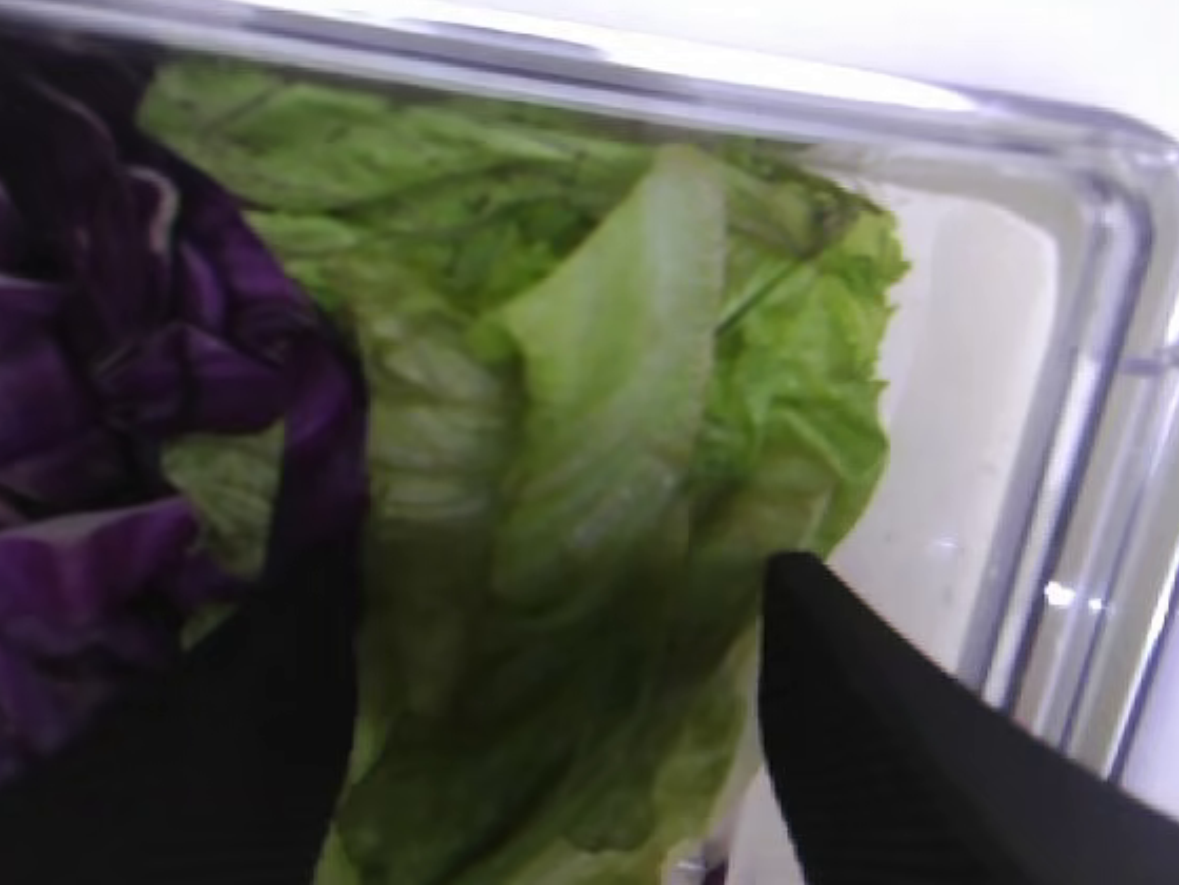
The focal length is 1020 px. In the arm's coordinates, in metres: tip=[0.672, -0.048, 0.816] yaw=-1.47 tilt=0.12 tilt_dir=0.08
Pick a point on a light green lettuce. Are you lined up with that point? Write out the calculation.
Light green lettuce: at (596, 403)
Going straight down, the gripper lands at: (557, 626)
Gap right in the picture ≈ 0.004 m
Gap up in the picture ≈ 0.029 m
Picture right, in the arm's axes = (cos(yaw), sin(yaw)) = (cos(-1.47), sin(-1.47)) = (0.101, -0.995)
Picture up, in the arm's axes = (-sin(yaw), cos(yaw)) = (0.995, 0.101)
Move = gap right × picture right + gap up × picture up = 0.004 × (0.101, -0.995) + 0.029 × (0.995, 0.101) = (0.029, -0.001) m
Target = tip + move = (0.672, -0.048) + (0.029, -0.001) = (0.701, -0.049) m
Distance to move = √(0.029² + (-0.001)²) = 0.029 m
Lined up (within 0.02 m)? 0.029 ≥ 0.02, so no
